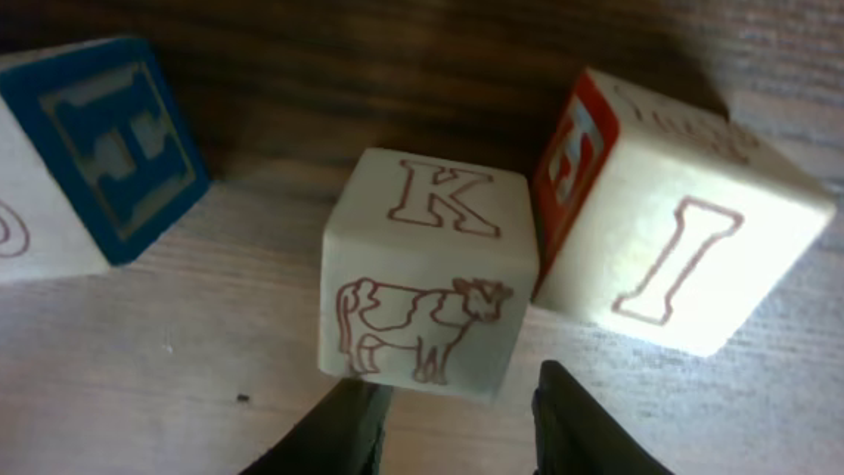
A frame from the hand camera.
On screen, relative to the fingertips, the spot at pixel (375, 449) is lower.
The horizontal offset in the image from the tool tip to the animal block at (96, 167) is 5 cm left.
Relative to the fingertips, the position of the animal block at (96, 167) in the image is higher.
